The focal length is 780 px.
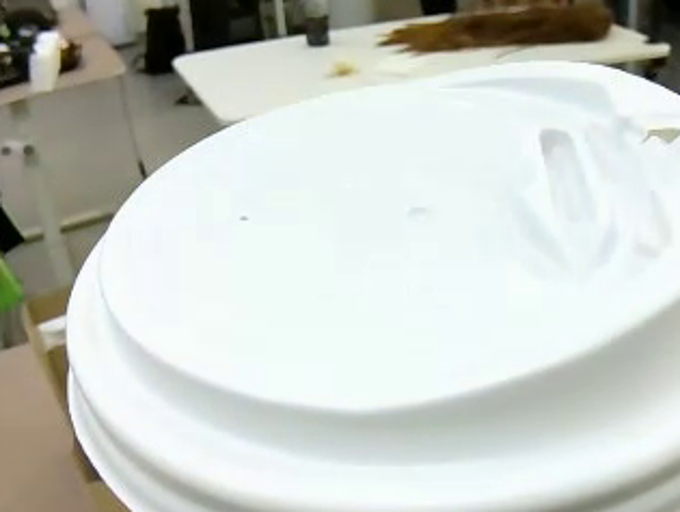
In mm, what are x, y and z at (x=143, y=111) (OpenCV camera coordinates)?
(-1113, -814, 4303)

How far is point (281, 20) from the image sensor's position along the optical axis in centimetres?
481.5

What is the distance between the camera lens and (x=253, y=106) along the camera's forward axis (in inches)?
63.74

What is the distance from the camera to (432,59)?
1.83 meters

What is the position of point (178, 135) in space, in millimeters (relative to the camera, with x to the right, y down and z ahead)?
(-822, -610, 3895)

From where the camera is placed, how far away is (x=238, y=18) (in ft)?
15.87

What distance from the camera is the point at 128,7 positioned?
5713 millimetres

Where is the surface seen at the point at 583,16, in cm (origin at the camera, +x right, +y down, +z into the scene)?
(63.8, -64.1, 195.3)

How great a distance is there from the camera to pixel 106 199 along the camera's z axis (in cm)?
326.6

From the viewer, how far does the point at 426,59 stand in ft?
6.01

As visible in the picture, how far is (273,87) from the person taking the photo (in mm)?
1719

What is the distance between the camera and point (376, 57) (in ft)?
6.17
